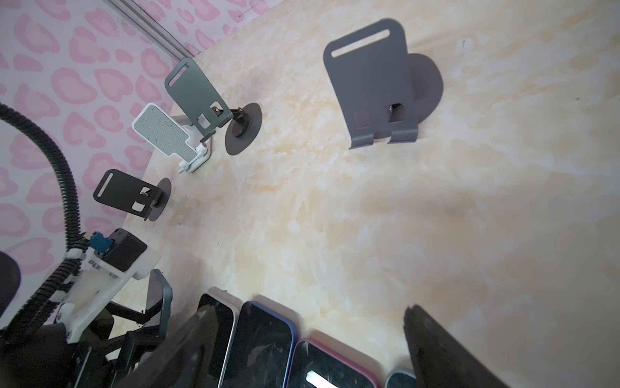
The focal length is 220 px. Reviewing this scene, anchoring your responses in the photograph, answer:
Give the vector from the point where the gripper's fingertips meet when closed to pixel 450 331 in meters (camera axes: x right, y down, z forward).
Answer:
(0.090, 0.030, 0.041)

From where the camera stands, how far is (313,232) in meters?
0.214

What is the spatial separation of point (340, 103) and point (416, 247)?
12.3cm

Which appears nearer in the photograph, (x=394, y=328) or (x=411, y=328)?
(x=411, y=328)

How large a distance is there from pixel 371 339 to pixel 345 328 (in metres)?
0.020

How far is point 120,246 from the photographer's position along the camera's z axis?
21.9 cm

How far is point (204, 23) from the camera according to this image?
55.0 cm

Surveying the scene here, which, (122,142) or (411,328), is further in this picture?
(122,142)

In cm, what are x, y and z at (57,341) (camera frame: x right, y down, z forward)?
(-21.0, 11.5, 18.2)

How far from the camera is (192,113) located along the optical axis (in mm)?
296

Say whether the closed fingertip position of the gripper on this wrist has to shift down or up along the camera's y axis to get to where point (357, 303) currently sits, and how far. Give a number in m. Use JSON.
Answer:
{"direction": "down", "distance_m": 0.030}

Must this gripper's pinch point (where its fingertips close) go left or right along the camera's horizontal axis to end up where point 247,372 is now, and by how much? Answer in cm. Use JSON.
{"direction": "left", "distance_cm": 5.4}

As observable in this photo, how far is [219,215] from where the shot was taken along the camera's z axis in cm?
31.0

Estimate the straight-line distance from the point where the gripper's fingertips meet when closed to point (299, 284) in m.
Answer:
0.115

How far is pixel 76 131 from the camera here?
509mm

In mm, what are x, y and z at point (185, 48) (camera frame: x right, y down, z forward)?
(-364, -408, 648)

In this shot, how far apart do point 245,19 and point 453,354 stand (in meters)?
0.643

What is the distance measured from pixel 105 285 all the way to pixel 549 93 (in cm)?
39.3

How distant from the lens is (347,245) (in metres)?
0.190

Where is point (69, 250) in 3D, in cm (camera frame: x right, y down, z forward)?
(-22.4, 4.9, 20.4)

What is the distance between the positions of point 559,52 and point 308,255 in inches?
9.18

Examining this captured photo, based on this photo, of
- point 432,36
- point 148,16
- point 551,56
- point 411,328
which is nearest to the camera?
point 411,328

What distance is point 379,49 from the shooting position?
0.465ft

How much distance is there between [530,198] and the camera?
0.134 meters

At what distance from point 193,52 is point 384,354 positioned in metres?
0.816

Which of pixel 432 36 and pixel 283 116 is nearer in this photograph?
pixel 432 36

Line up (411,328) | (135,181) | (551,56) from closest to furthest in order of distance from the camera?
(411,328) → (551,56) → (135,181)
